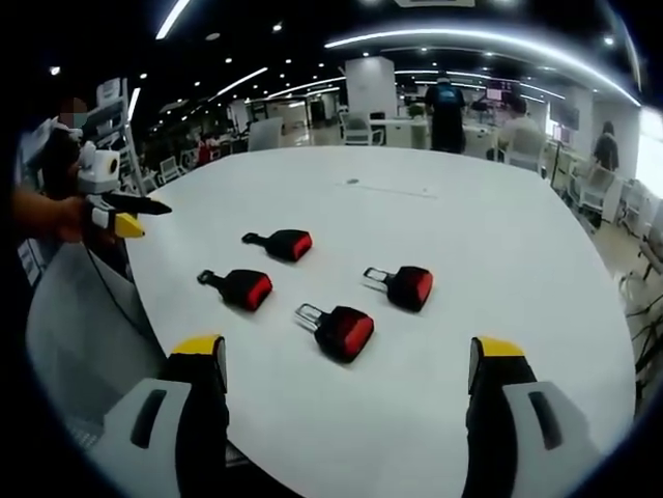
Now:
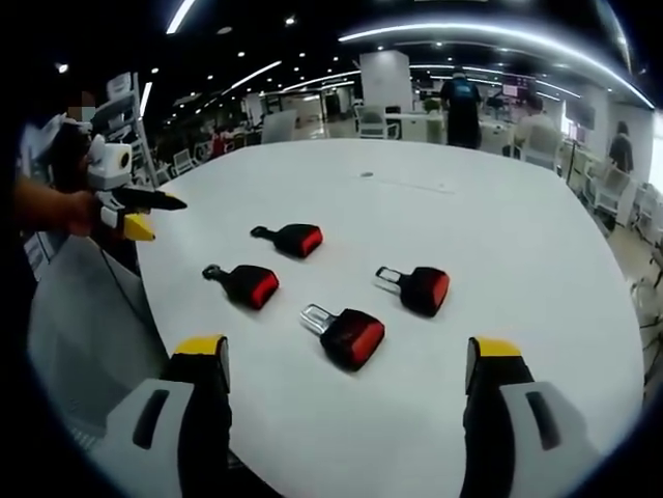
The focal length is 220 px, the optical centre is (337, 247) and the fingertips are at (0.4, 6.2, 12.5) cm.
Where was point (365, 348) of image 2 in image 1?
[356, 341]
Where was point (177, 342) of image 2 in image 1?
[175, 343]
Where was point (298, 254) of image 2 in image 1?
[290, 258]
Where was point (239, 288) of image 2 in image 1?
[234, 292]
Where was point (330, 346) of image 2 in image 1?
[324, 341]
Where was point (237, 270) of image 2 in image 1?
[231, 274]
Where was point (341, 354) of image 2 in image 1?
[334, 347]
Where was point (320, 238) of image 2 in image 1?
[310, 242]
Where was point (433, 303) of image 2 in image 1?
[418, 299]
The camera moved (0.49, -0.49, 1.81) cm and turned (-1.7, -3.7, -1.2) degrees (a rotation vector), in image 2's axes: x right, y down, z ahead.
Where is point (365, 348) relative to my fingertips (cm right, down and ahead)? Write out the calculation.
Match in image 1: (356, 341)
Lens distortion: too large to triangulate
Depth ~ 18.5 cm
Right of the camera ~ 2.5 cm
Down from the camera ~ 9.2 cm
Offset = (right, down, depth) - fingertips = (2.5, 9.2, 18.5) - (0.4, 6.2, 12.5) = (2.1, 3.0, 6.0) cm
Would closing now pinch that exact spot? no
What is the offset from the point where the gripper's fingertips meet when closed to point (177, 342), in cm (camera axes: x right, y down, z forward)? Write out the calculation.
Match in image 1: (175, 343)
Lens distortion: too large to triangulate
Depth ~ 21.8 cm
Right of the camera ~ -21.7 cm
Down from the camera ~ 13.0 cm
Offset = (right, down, depth) - fingertips = (-21.7, 13.0, 21.8) - (0.4, 6.2, 12.5) = (-22.1, 6.8, 9.3) cm
Would closing now pinch that exact spot? no
